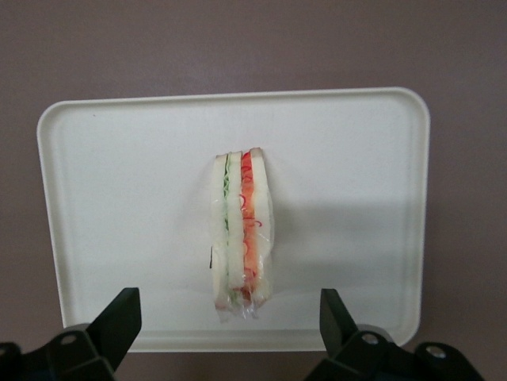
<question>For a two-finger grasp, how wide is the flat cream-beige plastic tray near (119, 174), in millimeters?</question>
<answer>272</answer>
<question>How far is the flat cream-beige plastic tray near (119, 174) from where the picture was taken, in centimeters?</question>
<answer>31.5</answer>
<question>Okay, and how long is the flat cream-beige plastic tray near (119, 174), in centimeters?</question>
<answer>38.7</answer>
